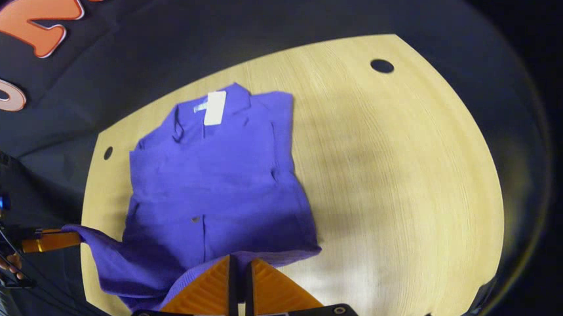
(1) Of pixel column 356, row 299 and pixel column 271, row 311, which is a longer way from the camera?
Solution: pixel column 356, row 299
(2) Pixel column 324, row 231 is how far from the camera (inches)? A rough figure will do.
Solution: 11
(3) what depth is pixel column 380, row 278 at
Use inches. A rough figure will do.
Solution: 9
